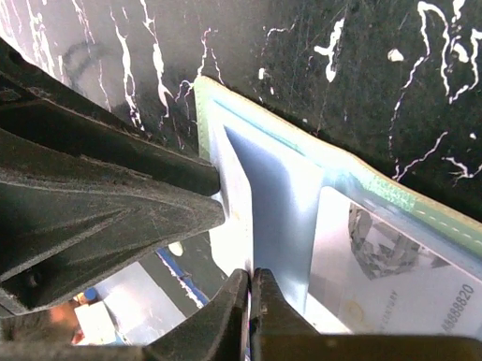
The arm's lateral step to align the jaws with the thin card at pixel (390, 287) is 4.2 centimetres right.
